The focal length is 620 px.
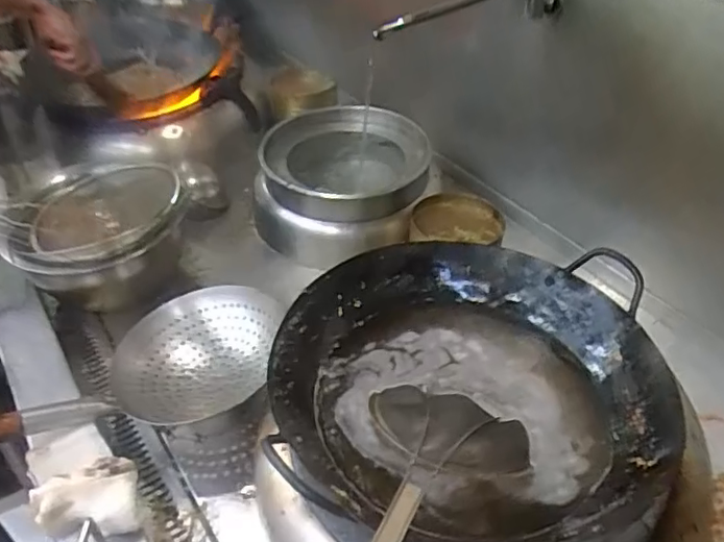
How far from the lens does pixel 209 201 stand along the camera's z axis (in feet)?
4.009

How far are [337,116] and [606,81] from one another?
52.4 centimetres

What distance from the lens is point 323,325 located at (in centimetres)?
77.5

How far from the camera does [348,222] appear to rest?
1.081 metres

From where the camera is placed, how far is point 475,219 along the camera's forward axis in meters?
1.095

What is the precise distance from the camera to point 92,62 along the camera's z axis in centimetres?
119.8

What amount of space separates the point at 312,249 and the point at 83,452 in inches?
20.82

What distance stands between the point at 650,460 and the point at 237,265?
75.1cm

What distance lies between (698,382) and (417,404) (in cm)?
52.2

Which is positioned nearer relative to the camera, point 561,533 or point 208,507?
point 561,533

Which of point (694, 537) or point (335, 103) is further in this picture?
point (335, 103)

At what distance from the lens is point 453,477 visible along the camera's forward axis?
2.070 feet

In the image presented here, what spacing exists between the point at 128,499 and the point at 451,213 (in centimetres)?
69.5

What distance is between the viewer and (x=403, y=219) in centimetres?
111.4

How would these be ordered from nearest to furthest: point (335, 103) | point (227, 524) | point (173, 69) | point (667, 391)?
point (667, 391)
point (227, 524)
point (335, 103)
point (173, 69)

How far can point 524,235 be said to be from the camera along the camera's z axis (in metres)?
1.180

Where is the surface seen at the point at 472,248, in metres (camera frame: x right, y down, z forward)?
(0.153, -0.031, 0.857)

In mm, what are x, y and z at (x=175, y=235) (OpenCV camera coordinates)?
(-319, -62, 1057)

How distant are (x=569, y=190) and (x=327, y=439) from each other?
84.0 centimetres

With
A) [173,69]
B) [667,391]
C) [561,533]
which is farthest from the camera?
[173,69]

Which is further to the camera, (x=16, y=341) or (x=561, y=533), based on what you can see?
(x=16, y=341)

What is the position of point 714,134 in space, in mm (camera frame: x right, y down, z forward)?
(615, -238, 1076)

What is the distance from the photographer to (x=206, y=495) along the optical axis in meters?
0.800
